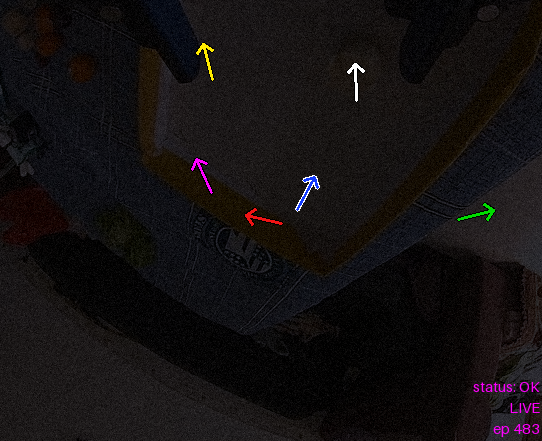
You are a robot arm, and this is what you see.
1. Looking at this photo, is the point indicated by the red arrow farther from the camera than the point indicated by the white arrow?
yes
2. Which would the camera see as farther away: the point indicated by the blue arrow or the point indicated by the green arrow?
the point indicated by the green arrow
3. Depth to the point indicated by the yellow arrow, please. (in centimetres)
approx. 22.4 centimeters
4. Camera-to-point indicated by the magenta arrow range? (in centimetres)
approx. 33.1 centimeters
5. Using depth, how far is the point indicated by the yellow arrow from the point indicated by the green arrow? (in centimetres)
approx. 126.8 centimeters
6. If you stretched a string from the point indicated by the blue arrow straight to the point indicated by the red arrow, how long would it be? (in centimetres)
approx. 8.6 centimeters
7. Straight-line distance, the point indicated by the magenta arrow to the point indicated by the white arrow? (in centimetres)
approx. 21.6 centimeters
